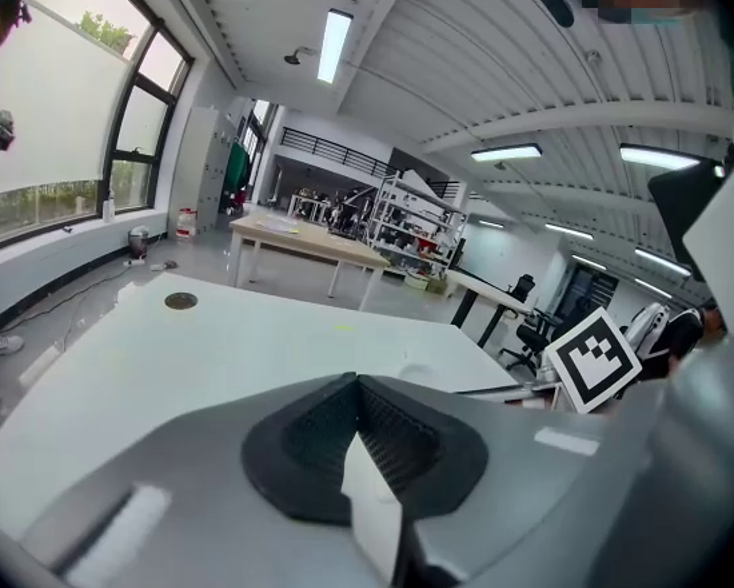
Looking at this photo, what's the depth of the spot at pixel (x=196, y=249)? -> Depth: 1.977 meters.
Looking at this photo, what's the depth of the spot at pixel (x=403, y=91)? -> Depth: 1.924 meters.
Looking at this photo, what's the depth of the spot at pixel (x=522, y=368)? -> Depth: 2.138 meters.
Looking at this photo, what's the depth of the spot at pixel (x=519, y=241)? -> Depth: 4.652 meters.
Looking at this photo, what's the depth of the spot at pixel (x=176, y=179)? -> Depth: 1.668 meters.
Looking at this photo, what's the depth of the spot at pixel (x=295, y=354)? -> Depth: 0.301 meters.
